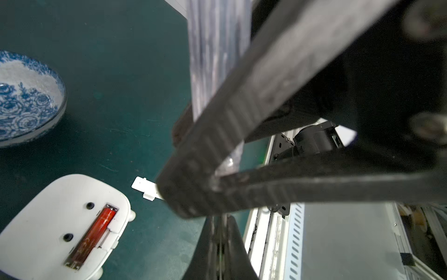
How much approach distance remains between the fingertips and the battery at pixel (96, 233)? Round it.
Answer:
Around 4 centimetres.
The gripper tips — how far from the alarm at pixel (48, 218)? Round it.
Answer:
Around 19 centimetres.
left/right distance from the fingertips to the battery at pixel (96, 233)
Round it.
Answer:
13 centimetres left.
